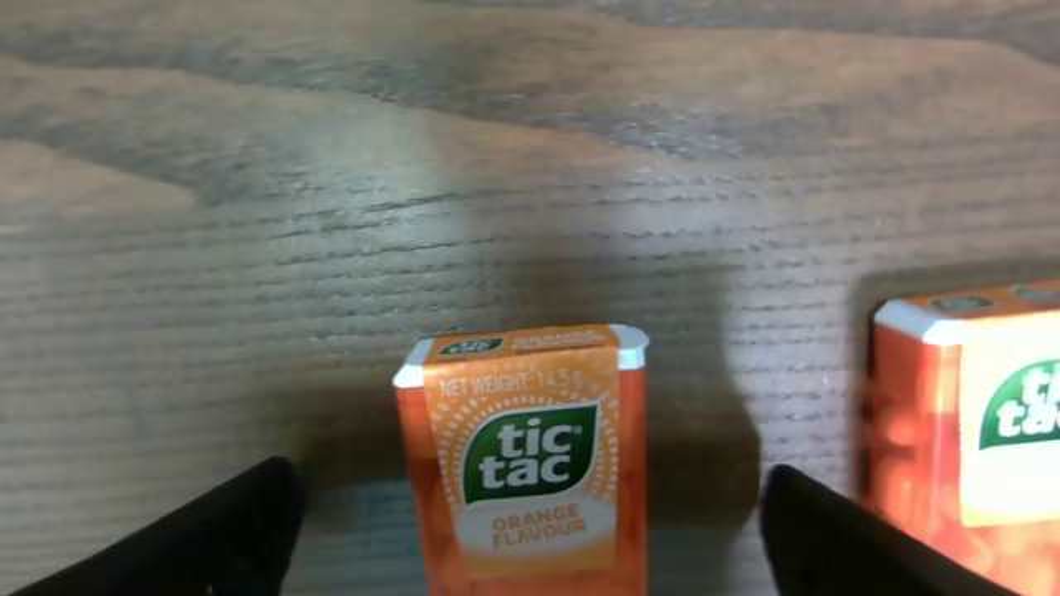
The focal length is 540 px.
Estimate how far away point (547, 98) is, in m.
0.086
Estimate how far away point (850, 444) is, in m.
0.099
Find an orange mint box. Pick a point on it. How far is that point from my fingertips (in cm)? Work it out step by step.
Where the fingertips would meet: at (519, 498), depth ≈ 9.6 cm
Orange mint box: at (520, 399), depth ≈ 8.0 cm
Ahead = object depth - fingertip depth = 8.0 - 9.6 = -1.6 cm
Right of the fingertips ≈ 0.0 cm
Down from the fingertips ≈ -2.1 cm
Total distance = sqrt(ahead^2 + right^2 + down^2) = sqrt((-1.6)^2 + 0.0^2 + (-2.1)^2) = 2.6 cm
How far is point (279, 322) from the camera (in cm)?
9.4
